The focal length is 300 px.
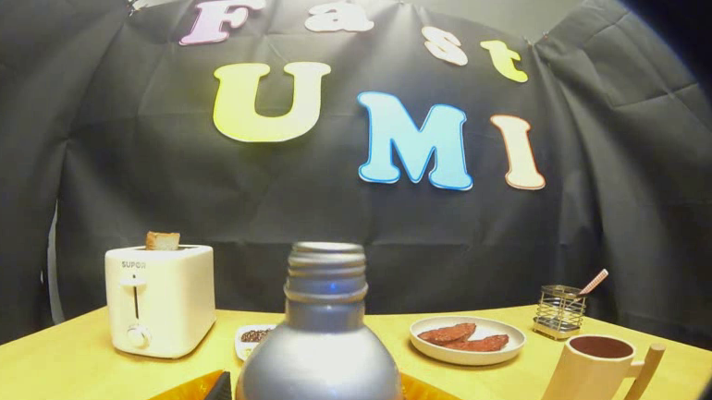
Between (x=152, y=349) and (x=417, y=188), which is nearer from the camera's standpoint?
(x=152, y=349)

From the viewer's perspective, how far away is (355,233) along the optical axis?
692 mm

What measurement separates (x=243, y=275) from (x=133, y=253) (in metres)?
0.35

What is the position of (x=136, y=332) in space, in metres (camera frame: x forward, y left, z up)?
(0.264, 0.267, -0.176)

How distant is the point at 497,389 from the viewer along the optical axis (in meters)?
0.26

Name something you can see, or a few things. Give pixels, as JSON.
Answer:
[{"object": "wooden handle", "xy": [644, 380]}, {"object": "pale wooden desk", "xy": [11, 391]}]

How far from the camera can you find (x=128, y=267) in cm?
28.1

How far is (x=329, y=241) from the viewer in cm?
67.4

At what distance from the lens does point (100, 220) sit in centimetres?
56.8

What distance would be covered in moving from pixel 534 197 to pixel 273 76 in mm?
864

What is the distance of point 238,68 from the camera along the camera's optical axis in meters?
0.73

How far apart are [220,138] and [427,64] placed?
686 millimetres

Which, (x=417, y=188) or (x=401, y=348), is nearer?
(x=401, y=348)

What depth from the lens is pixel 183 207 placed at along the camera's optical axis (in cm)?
62.0

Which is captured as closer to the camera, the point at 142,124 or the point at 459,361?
the point at 459,361

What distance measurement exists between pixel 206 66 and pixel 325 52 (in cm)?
34.1

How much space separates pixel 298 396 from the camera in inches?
2.69

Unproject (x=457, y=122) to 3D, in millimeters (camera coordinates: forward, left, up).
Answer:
(837, -300, 270)
